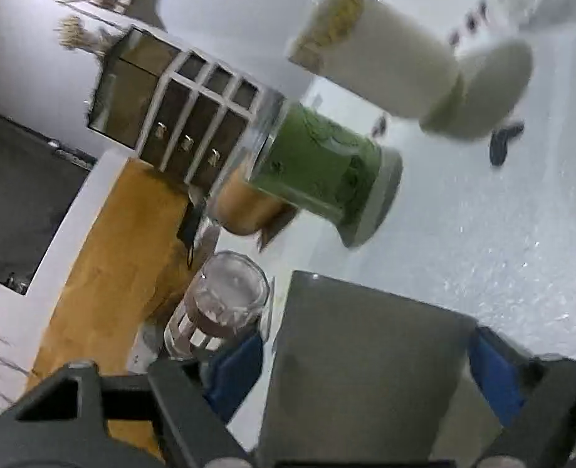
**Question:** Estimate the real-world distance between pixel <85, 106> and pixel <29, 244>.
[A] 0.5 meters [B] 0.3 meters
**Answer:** A

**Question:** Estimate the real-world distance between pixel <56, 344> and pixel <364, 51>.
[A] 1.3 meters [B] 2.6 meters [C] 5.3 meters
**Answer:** A

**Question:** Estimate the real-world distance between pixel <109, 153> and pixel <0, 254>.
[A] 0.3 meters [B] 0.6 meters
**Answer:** B

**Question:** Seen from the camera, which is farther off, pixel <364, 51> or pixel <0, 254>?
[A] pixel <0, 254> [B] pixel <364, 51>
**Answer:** A

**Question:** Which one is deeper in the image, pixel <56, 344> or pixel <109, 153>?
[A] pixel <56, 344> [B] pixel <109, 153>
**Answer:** B

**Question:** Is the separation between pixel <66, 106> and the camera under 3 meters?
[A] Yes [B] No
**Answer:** A

